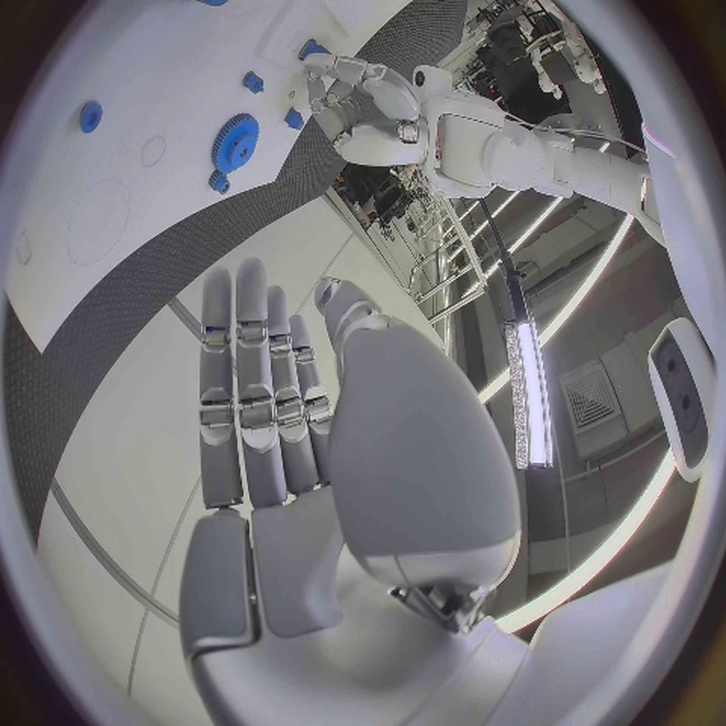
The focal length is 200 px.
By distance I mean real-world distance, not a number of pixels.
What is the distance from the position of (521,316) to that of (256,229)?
79.2 cm

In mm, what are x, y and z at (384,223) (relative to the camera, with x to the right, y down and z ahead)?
(264, -1031, 1710)

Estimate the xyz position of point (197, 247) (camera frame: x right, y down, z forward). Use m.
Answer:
(-0.226, -0.132, 0.222)

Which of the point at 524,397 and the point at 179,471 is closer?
the point at 524,397

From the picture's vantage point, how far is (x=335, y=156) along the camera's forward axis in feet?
1.337

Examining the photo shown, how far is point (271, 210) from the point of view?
371mm

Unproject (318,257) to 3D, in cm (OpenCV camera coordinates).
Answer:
(-22.6, -50.4, 115.5)

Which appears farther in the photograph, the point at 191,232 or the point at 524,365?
the point at 524,365

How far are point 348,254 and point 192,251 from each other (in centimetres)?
106.1

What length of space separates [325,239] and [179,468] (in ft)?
4.121

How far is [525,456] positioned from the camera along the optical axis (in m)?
0.437

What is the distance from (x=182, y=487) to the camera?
715mm

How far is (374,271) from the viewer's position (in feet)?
3.793

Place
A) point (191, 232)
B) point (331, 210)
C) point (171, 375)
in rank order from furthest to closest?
point (331, 210)
point (171, 375)
point (191, 232)

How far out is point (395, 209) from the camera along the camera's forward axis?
162.8 cm

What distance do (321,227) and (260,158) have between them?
3.156 ft

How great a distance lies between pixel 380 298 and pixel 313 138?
907 millimetres

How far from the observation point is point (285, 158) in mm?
248

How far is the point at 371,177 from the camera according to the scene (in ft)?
4.664

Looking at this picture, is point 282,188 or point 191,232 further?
point 282,188

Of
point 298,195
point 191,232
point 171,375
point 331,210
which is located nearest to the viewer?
point 191,232

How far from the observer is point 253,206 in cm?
28.8

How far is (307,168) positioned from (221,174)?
0.267 m
